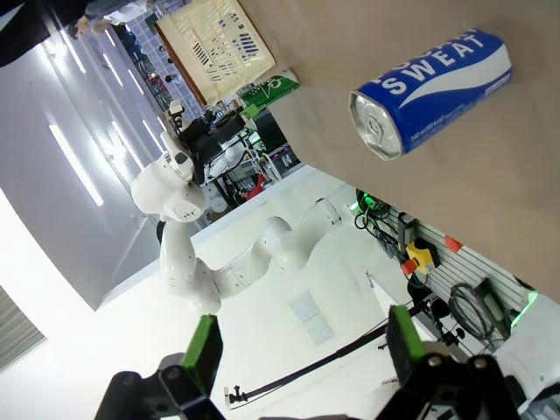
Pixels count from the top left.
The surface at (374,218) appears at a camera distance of 3.2 ft.
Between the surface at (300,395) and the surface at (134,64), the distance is 25.9 ft.
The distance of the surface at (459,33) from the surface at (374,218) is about 2.6 ft.
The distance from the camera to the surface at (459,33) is 0.7 ft.
